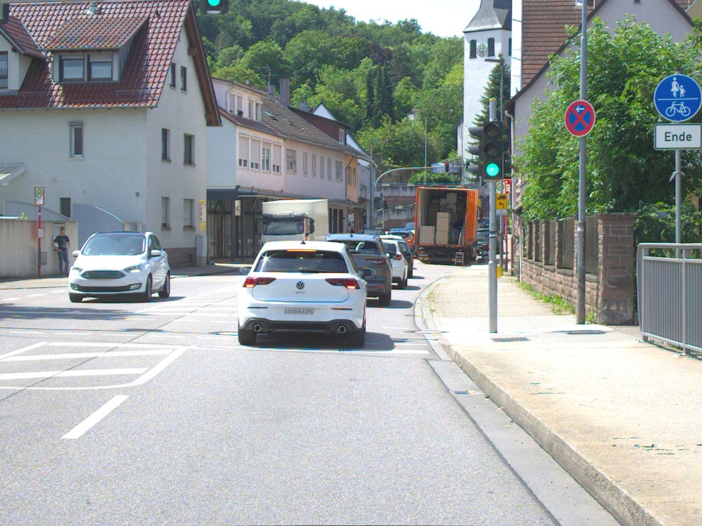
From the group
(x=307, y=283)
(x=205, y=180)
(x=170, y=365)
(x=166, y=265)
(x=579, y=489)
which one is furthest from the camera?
(x=205, y=180)

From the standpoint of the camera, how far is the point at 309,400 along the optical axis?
14.1 m

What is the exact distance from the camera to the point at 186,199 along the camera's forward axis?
65.4 metres

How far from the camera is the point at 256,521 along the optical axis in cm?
810

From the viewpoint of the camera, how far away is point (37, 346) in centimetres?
1931

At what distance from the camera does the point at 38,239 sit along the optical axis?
5004 cm

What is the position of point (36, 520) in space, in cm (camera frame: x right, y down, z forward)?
(-167, 136, 798)

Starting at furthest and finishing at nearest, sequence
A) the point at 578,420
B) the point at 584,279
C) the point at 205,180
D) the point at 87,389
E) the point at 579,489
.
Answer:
1. the point at 205,180
2. the point at 584,279
3. the point at 87,389
4. the point at 578,420
5. the point at 579,489

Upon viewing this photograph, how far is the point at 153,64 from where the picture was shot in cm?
6317

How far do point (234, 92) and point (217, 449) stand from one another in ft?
222

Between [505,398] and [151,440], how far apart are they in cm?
454

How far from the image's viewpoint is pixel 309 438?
1142cm

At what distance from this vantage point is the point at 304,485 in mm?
9260

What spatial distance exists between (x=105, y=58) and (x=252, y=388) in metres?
49.8

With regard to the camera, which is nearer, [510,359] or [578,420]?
[578,420]

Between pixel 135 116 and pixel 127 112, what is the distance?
0.39 m

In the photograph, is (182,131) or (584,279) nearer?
(584,279)

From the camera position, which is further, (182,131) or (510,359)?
(182,131)

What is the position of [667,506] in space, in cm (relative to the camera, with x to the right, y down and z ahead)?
(167, 127, 795)

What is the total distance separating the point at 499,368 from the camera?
1654cm

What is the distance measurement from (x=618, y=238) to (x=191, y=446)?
14.1 metres

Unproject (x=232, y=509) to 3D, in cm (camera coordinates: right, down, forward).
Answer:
(-66, 137, 843)

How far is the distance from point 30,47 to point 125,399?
51280 millimetres
